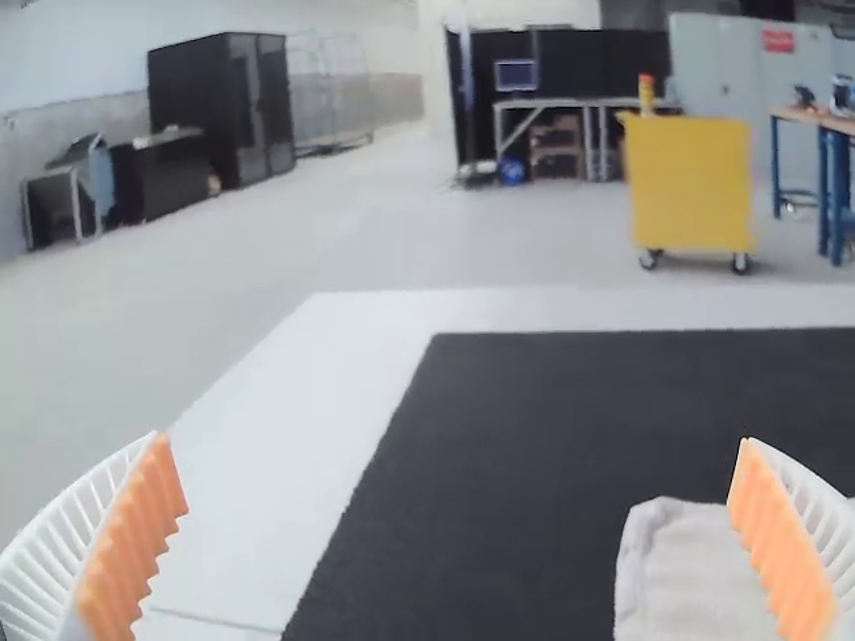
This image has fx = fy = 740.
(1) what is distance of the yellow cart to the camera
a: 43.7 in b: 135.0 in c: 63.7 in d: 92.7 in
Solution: b
